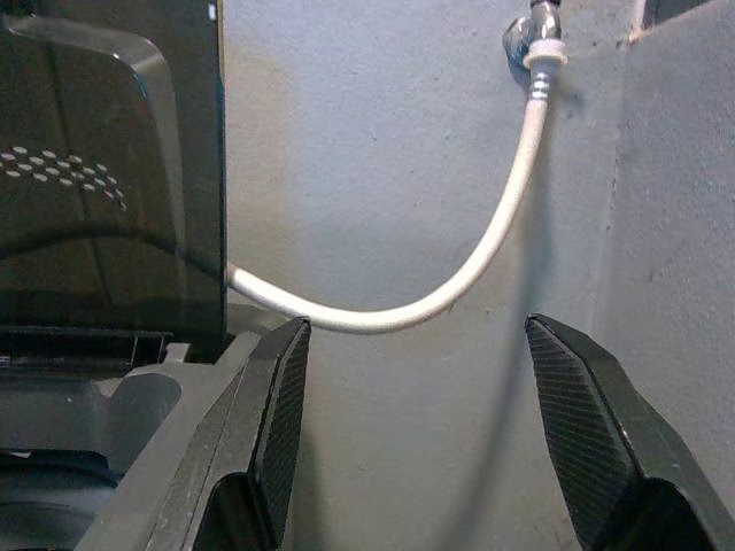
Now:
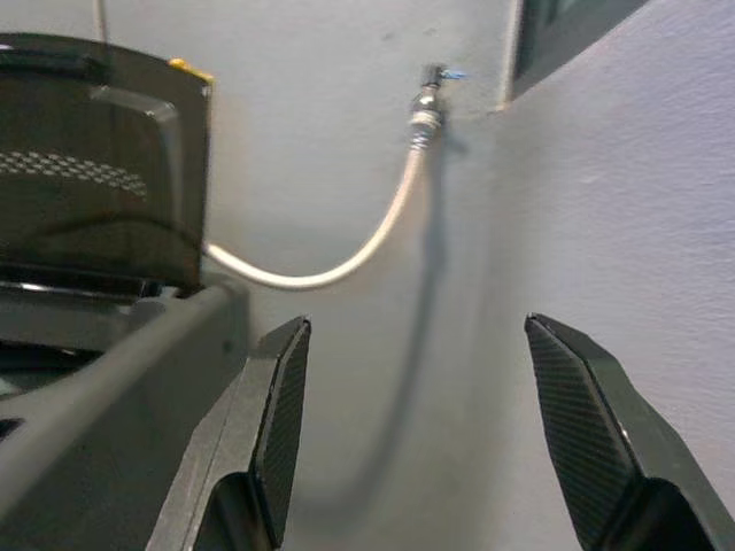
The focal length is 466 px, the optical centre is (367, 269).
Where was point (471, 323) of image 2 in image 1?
hidden
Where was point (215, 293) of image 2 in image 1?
[247, 342]
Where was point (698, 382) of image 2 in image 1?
out of view
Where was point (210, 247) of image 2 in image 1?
[238, 274]
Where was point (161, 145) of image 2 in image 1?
[142, 112]
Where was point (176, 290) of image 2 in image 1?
[190, 349]
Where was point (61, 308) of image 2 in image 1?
[1, 390]
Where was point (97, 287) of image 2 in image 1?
[58, 350]
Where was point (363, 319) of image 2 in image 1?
[439, 344]
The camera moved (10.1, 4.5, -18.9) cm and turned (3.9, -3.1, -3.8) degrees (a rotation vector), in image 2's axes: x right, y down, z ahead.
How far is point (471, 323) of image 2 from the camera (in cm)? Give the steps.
Same point in image 1: hidden, so can't triangulate
Estimated depth ≈ 65.4 cm
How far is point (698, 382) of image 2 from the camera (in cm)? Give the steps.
Same point in image 1: out of view, so can't triangulate
Estimated depth ≈ 21.6 cm
